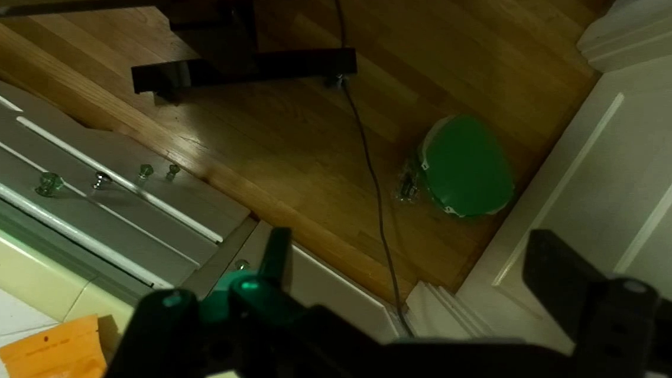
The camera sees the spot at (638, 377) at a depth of 8cm.
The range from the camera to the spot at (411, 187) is 141cm.
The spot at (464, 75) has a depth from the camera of 141cm.
